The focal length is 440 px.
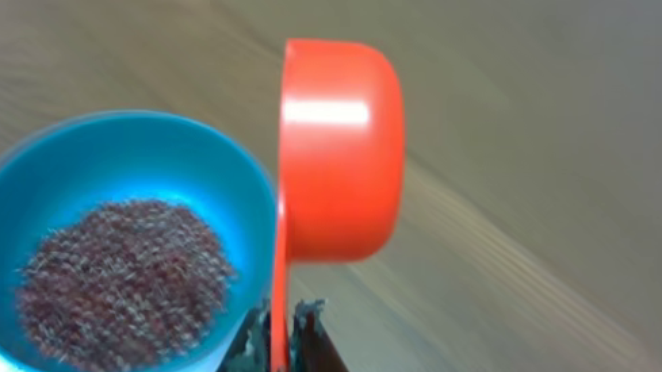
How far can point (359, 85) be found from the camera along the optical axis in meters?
0.10

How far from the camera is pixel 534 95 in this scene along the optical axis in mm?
366

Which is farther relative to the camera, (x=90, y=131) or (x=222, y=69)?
(x=222, y=69)

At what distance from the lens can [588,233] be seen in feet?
1.30

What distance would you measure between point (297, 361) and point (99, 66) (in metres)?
0.46

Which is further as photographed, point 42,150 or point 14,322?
point 42,150

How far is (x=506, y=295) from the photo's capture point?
15.71 inches

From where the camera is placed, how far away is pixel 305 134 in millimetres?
95

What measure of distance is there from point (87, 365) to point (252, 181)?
0.14m

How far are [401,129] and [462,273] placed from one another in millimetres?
325

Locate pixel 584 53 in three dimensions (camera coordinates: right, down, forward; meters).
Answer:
(0.182, -0.096, 0.329)

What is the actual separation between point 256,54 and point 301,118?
0.45 m

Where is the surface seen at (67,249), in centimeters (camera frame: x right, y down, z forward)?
(-16.9, 4.1, 26.9)

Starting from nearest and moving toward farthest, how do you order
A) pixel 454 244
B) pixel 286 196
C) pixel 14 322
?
pixel 286 196, pixel 14 322, pixel 454 244

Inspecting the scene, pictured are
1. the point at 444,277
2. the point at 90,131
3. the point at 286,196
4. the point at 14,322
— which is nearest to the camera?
the point at 286,196

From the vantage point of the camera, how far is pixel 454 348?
1.163 feet

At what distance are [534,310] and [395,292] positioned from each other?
0.13 metres

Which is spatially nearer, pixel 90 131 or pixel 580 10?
pixel 90 131

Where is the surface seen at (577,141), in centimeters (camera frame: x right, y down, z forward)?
(19.4, -3.6, 36.4)

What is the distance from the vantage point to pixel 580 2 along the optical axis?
0.31 m

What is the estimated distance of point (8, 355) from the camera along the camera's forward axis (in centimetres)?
18.2

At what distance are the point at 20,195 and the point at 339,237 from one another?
0.23m

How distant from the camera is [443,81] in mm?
411
